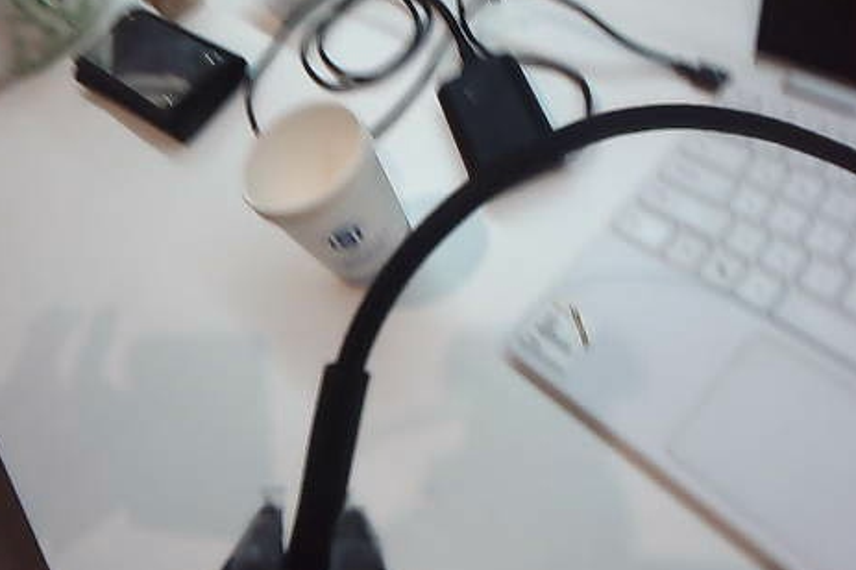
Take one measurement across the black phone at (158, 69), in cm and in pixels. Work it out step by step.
Actual size ≈ 8.3 cm
Opposite edges: (134, 112), (182, 28)
Apparent size = sqrt((182 - 134)^2 + (112 - 28)^2) = 97 px
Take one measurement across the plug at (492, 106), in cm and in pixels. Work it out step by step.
Actual size ≈ 5.3 cm
Opposite edges: (451, 128), (530, 87)
Apparent size = sqrt((530 - 451)^2 + (128 - 87)^2) = 89 px
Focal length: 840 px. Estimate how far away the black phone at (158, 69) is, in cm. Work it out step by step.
Distance from the camera = focal length * actual size / apparent size = 840 * 8.3 / 97 = 71.9 cm
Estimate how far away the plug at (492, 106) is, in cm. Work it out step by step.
Distance from the camera = focal length * actual size / apparent size = 840 * 5.3 / 89 = 50.0 cm
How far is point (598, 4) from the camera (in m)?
0.54
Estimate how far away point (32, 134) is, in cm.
74.3
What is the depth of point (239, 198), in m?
0.58
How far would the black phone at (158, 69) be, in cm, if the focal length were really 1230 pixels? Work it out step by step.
Distance from the camera = focal length * actual size / apparent size = 1230 * 8.3 / 97 = 105.2 cm
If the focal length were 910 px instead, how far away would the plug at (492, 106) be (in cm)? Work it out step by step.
Distance from the camera = focal length * actual size / apparent size = 910 * 5.3 / 89 = 54.2 cm
